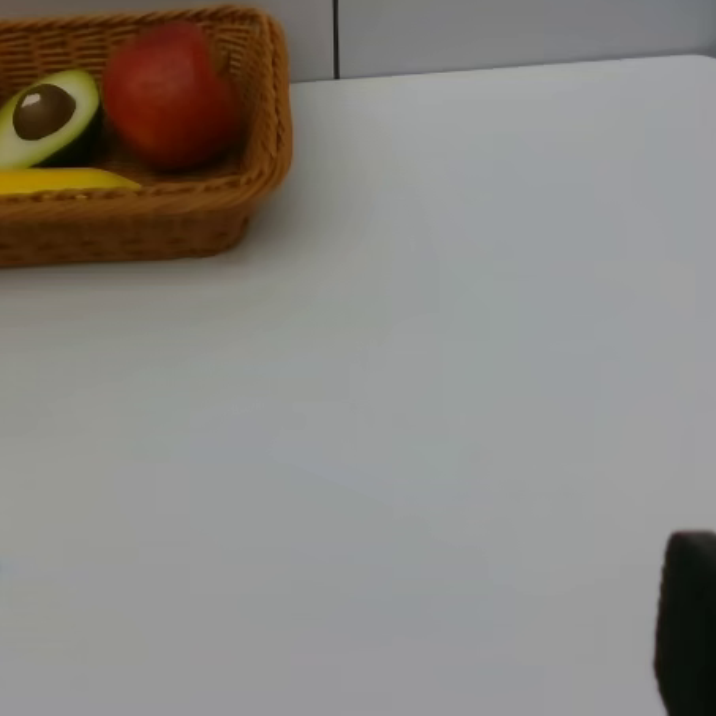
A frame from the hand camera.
Teleop here, how wide is the red apple at 173,108 so I can set the jaws? I need it in millimetres. A rough figure will do. Reply in plain English. Answer: The red apple at 173,108 has a width of 71 mm.
